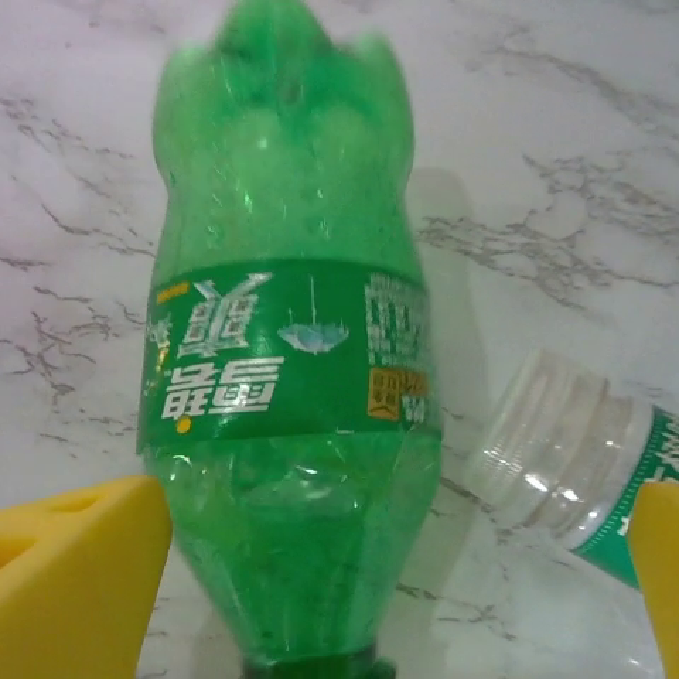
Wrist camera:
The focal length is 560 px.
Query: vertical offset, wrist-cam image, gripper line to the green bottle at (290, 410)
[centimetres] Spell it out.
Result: two centimetres up
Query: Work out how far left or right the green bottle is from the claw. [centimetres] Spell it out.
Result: two centimetres left
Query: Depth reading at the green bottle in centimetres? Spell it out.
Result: nine centimetres
